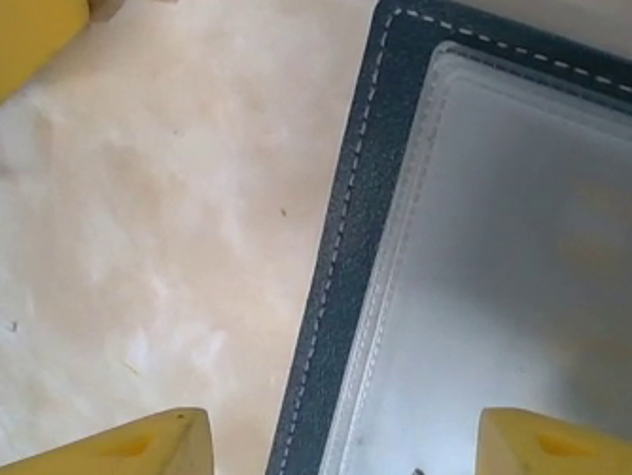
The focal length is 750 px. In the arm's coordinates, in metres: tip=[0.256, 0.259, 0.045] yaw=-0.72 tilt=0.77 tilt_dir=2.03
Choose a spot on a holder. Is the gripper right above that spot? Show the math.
Holder: at (585, 250)
Where the gripper would land: (455, 376)
Offset right in the picture ≈ 0.019 m
Offset up in the picture ≈ 0.023 m
Picture right, in the arm's axes = (cos(yaw), sin(yaw)) = (cos(-0.72), sin(-0.72)) = (0.752, -0.659)
Picture up, in the arm's axes = (-sin(yaw), cos(yaw)) = (0.659, 0.752)
Move = offset right × picture right + offset up × picture up = 0.019 × (0.752, -0.659) + 0.023 × (0.659, 0.752) = (0.029, 0.005) m
Goal = tip + move = (0.256, 0.259) + (0.029, 0.005) = (0.285, 0.264) m
Length of the move = √(0.029² + 0.005²) = 0.029 m
Lined up (within 0.02 m)? 0.029 ≥ 0.02, so no
